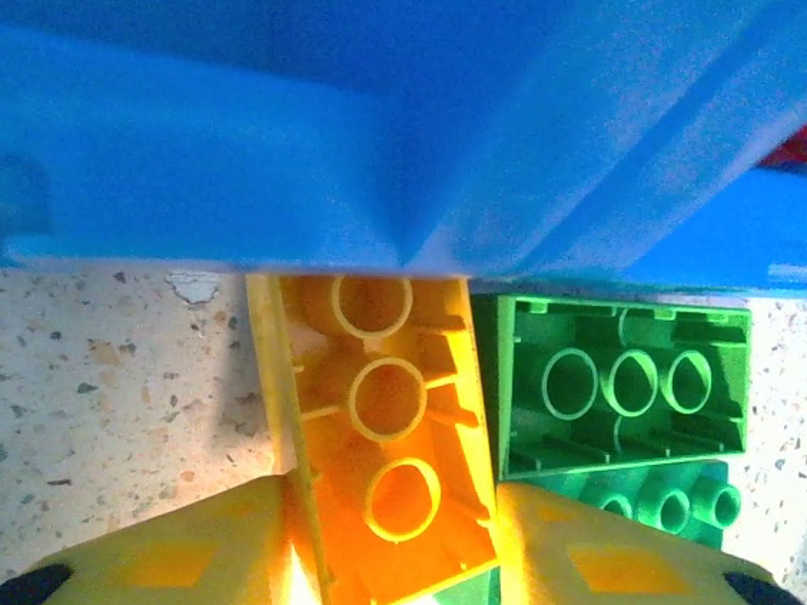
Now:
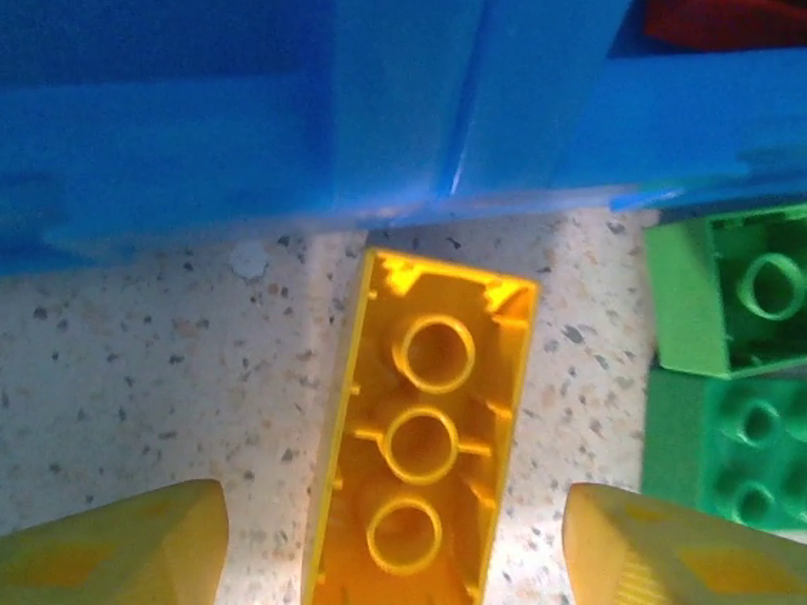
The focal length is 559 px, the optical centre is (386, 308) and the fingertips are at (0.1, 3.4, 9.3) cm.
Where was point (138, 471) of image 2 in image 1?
[11, 526]
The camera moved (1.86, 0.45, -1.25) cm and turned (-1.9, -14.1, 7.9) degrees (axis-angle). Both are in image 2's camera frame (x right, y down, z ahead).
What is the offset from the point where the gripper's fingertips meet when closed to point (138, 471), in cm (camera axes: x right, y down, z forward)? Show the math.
Same point in image 1: (11, 526)
Lens distortion: small
With the camera's turn undone = (11, 526) rotated by (1.9, 14.1, -7.9) degrees = (215, 516)
Shift in x = 215 - 138 = 77 px
Pixels from centre = 215 - 386 = -171 px
Depth = (focal length * move right - pixels from centre * move ahead) / shift = (559 * 1.86 - (-171) * (-1.25)) / 77 = (1039.74 - 213.75) / 77 = 825.99 / 77 = 10.7 cm
Right of the camera = (x - centre x) * depth / focal length = (138 - 386) * 10.7 / 559 = -4.7 cm
Down from the camera = (y - centre y) * depth / focal length = (471 - 308) * 10.7 / 559 = 3.1 cm
Offset = (right, down, depth) - fingertips = (-4.7, 3.1, 10.7) - (0.1, 3.4, 9.3) = (-4.8, -0.3, 1.4) cm
Would the fingertips close on that exact spot? maybe
